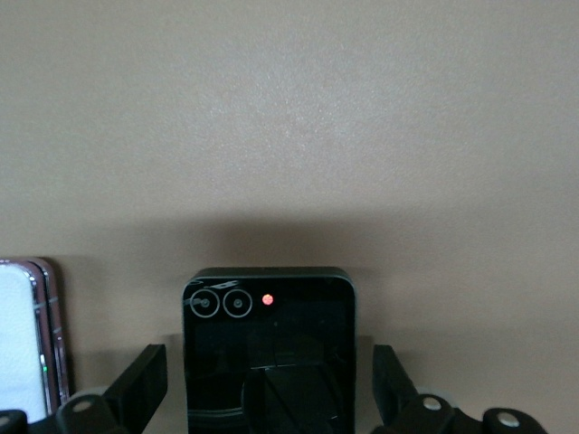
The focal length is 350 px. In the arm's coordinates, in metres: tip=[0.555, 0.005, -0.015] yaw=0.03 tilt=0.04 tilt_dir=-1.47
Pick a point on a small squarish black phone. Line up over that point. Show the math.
Small squarish black phone: pixel (270, 332)
Going straight down, the gripper lands at: (270, 353)
Gap right in the image ≈ 0.002 m
Gap up in the image ≈ 0.021 m
Image right, in the arm's axes = (cos(yaw), sin(yaw)) = (cos(0.03), sin(0.03)) = (1.000, 0.030)
Image up, in the arm's axes = (-sin(yaw), cos(yaw)) = (-0.030, 1.000)
Move = gap right × image right + gap up × image up = 0.002 × (1.000, 0.030) + 0.021 × (-0.030, 1.000) = (0.001, 0.021) m
Target = tip + move = (0.555, 0.005) + (0.001, 0.021) = (0.556, 0.026) m
Distance to move = √(0.001² + 0.021²) = 0.021 m
Already lined up (within 0.02 m)? 0.021 ≥ 0.02, so no
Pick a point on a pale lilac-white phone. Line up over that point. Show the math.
Pale lilac-white phone: pixel (33, 359)
Going straight down, the gripper lands at: (270, 353)
Gap right in the image ≈ -0.096 m
Gap up in the image ≈ 0.011 m
Image right, in the arm's axes = (cos(yaw), sin(yaw)) = (cos(0.03), sin(0.03)) = (1.000, 0.030)
Image up, in the arm's axes = (-sin(yaw), cos(yaw)) = (-0.030, 1.000)
Move = gap right × image right + gap up × image up = -0.096 × (1.000, 0.030) + 0.011 × (-0.030, 1.000) = (-0.096, 0.008) m
Target = tip + move = (0.555, 0.005) + (-0.096, 0.008) = (0.459, 0.013) m
Distance to move = √((-0.096)² + 0.008²) = 0.096 m
Already lined up (within 0.02 m)? 0.096 ≥ 0.02, so no
